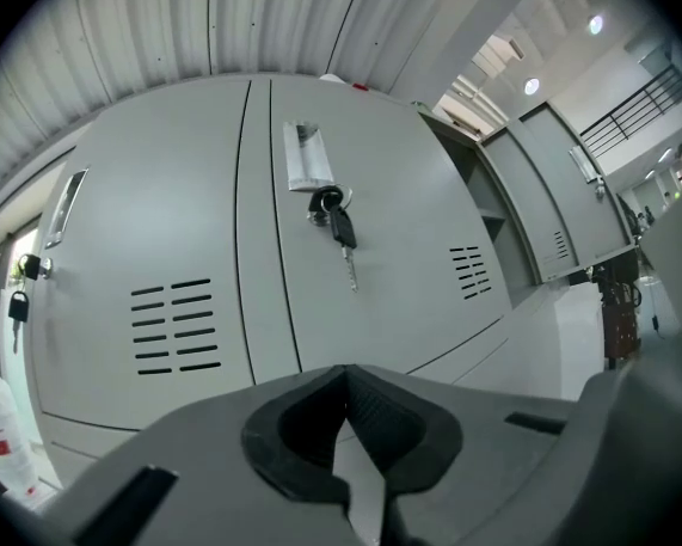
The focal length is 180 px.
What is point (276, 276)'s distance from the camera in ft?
0.39

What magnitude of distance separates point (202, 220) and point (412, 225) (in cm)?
18.3

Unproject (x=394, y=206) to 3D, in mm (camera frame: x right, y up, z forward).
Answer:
(53, 67, 171)

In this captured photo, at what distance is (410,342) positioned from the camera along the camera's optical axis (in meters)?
0.14

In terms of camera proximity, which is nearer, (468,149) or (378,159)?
(378,159)

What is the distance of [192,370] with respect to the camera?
8.4 cm

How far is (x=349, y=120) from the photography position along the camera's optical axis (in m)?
0.20

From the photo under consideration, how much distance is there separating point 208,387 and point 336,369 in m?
0.08

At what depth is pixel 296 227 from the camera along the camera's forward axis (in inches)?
5.21

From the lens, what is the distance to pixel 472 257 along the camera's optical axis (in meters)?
0.19

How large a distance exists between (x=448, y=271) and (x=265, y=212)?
17.9cm

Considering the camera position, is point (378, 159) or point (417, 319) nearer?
point (417, 319)

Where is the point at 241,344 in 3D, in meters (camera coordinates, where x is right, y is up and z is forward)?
(-0.061, -0.044, 0.099)

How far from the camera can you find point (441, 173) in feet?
0.74

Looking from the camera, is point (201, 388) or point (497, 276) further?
point (497, 276)

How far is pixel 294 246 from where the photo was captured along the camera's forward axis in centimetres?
12.8

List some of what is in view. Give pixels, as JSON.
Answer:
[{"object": "key", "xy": [341, 226]}]

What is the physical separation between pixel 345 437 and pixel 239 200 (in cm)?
19.2
